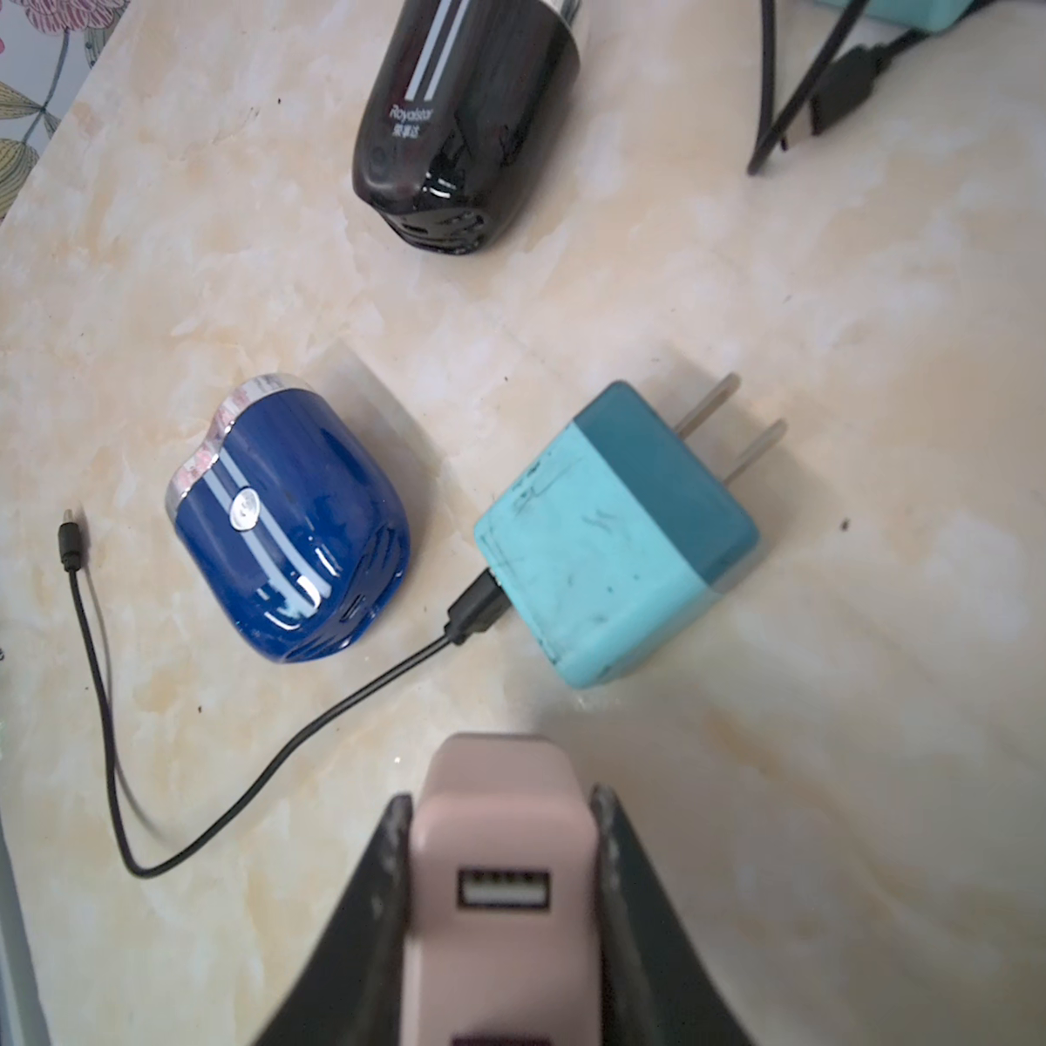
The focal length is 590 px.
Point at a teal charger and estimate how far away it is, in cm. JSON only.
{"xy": [621, 533], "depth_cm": 10.8}
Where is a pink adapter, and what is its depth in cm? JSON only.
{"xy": [497, 870], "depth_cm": 7.5}
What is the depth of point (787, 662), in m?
0.114
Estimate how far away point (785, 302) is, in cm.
12.8
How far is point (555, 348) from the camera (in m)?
0.153
